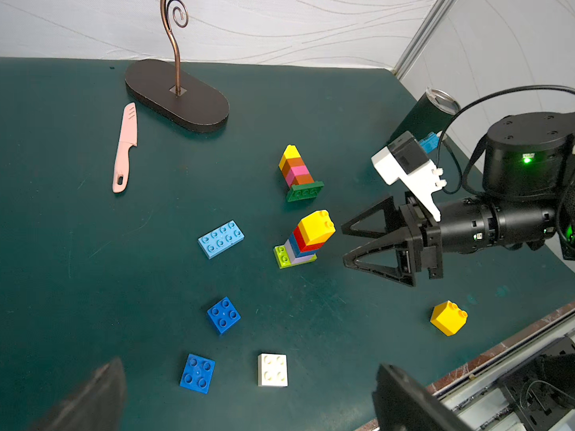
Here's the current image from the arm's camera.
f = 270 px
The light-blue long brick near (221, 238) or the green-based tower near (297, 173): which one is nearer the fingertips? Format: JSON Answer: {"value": "light-blue long brick"}
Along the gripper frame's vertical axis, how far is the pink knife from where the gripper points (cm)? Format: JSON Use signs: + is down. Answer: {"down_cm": -0.3}
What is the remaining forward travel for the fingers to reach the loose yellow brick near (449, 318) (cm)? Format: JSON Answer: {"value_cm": 23.6}
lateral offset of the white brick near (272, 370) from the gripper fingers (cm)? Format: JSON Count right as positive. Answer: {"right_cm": 2.7}
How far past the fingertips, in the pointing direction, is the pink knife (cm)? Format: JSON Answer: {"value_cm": 39.4}
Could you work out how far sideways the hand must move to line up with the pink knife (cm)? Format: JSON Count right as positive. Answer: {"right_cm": -20.8}
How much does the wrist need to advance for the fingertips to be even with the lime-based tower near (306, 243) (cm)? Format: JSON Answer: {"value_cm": 24.2}
